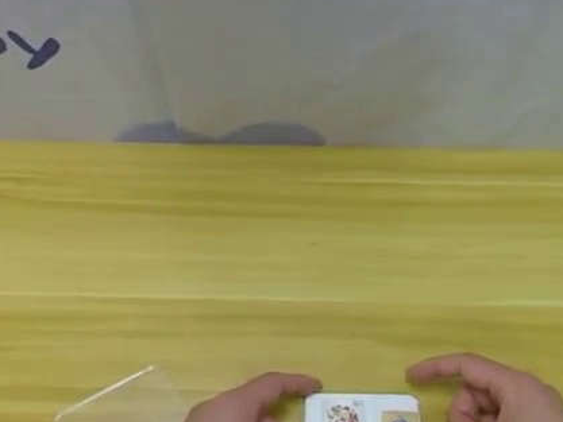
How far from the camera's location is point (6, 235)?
56.0 centimetres

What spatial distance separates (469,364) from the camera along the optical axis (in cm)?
43.3

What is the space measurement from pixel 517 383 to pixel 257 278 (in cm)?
21.7

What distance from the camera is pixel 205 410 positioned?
40.4cm

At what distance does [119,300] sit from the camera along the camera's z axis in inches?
20.65

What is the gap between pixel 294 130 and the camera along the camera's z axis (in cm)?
62.2

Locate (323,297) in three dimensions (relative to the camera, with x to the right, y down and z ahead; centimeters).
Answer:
(3.4, 7.5, 52.8)

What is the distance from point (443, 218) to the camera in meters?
0.581

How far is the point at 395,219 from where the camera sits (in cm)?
58.1

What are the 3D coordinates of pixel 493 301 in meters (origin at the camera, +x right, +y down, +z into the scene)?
(0.165, 0.079, 0.521)

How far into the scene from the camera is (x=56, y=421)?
0.460 meters

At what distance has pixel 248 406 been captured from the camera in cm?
41.0

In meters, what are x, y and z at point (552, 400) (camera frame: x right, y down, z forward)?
(0.163, 0.126, 0.399)
